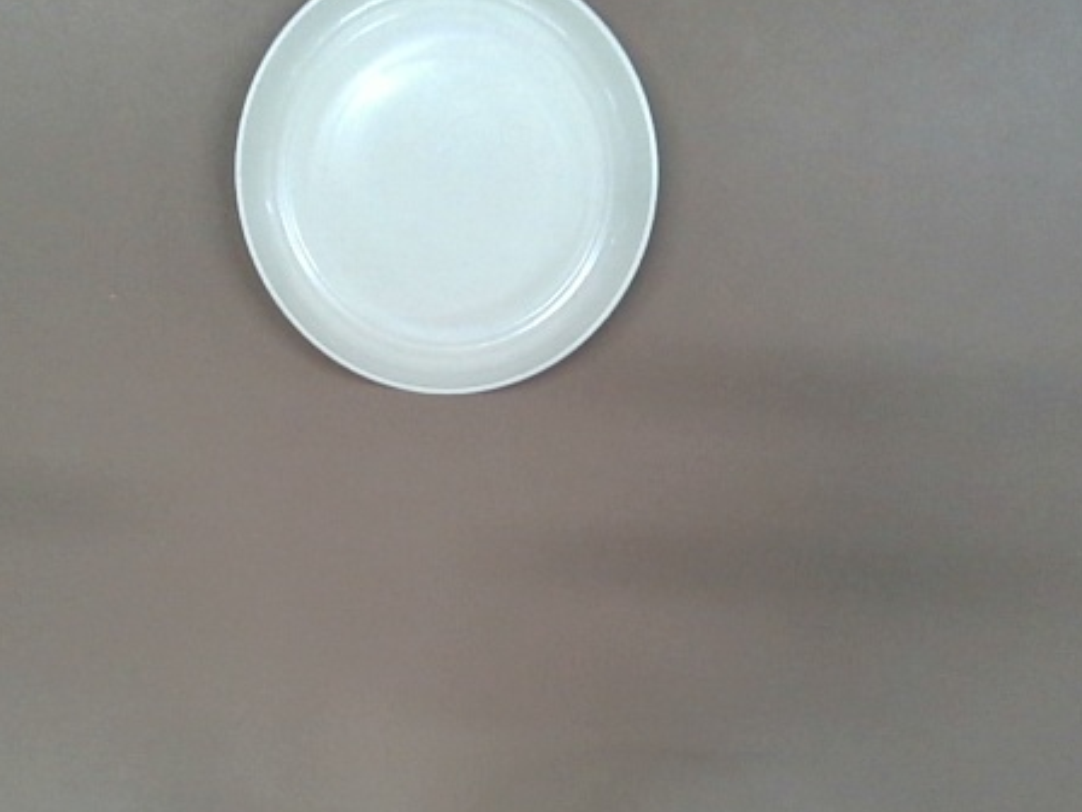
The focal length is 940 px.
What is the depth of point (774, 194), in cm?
46.0
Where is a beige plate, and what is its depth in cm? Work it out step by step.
Position in the image: (448, 170)
Endpoints: (293, 18), (601, 326)
Span in pixels = √((601 - 293)² + (326 - 18)²) = 436 px
Actual span ≈ 19.8 cm
Depth = focal length × actual span / span in pixels = 940 × 19.8 / 436 = 42.7 cm
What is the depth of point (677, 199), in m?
0.461
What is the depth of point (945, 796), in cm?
59.9
